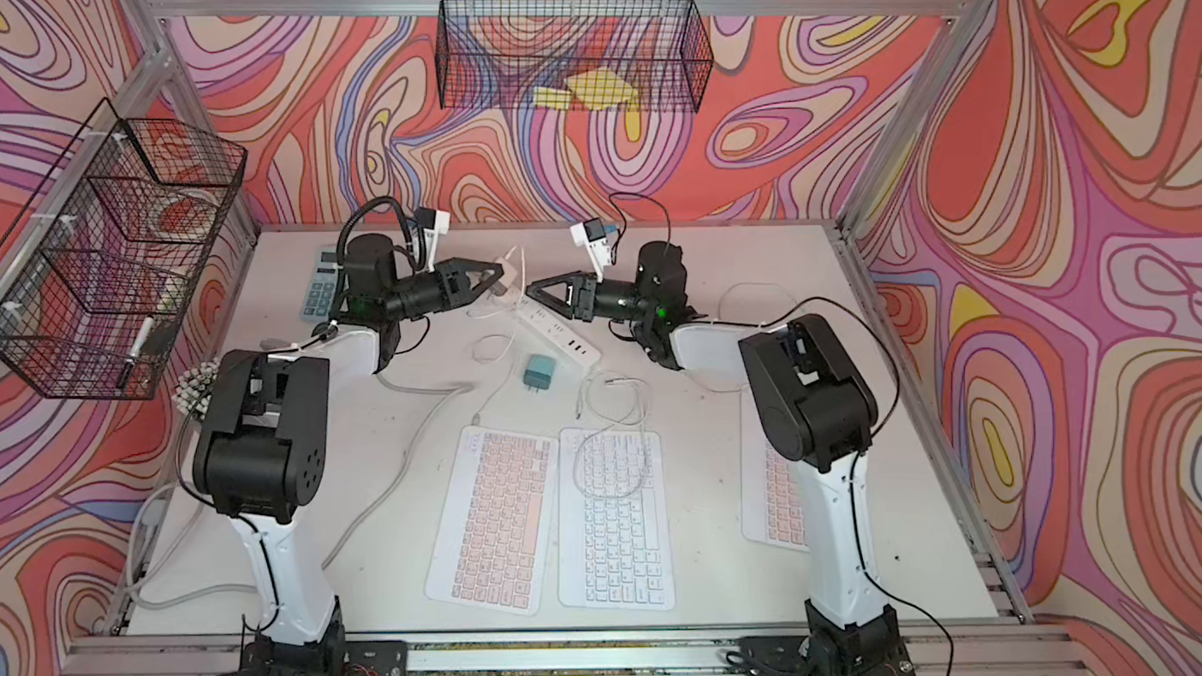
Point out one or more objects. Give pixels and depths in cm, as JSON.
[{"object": "teal USB charger", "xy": [538, 372], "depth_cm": 99.9}, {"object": "yellow sticky notes", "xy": [597, 89], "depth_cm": 93.3}]
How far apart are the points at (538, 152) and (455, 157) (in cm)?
15.2
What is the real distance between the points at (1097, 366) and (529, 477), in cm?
70.4
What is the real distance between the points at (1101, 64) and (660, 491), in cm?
74.1
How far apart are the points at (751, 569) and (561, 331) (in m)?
0.44
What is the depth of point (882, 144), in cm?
112.3
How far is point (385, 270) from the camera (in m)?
0.79
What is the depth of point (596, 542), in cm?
84.6
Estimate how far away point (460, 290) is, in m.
0.85
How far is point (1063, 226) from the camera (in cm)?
77.1
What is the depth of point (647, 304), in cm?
86.0
